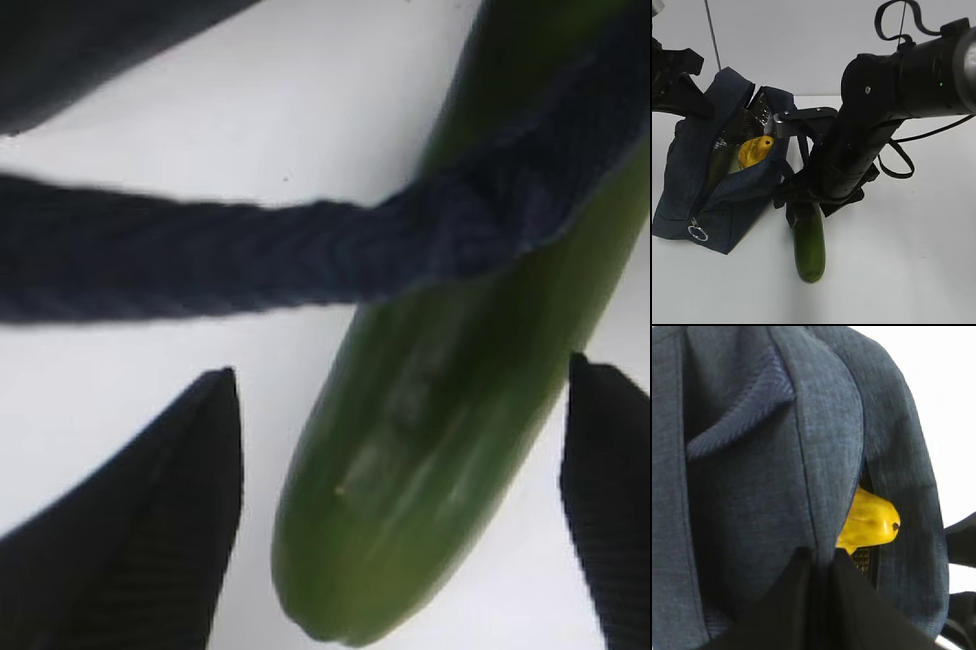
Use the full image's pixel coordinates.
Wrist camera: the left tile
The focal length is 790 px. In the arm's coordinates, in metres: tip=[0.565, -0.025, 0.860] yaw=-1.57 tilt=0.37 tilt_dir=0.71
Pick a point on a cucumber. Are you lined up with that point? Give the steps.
Cucumber: pixel (515, 335)
Where the gripper would land: (429, 381)
Error right in the picture ≈ 0.014 m
Error up in the picture ≈ 0.009 m
Picture right, in the arm's axes = (cos(yaw), sin(yaw)) = (cos(-1.57), sin(-1.57)) = (0.001, -1.000)
Picture up, in the arm's axes = (-sin(yaw), cos(yaw)) = (1.000, 0.001)
Move = error right × picture right + error up × picture up = 0.014 × (0.001, -1.000) + 0.009 × (1.000, 0.001) = (0.009, -0.014) m
Target = tip + move = (0.565, -0.025) + (0.009, -0.014) = (0.574, -0.039) m
Length of the move = √(0.009² + (-0.014)²) = 0.017 m
Lined up (within 0.02 m)? 0.017 < 0.02, so yes
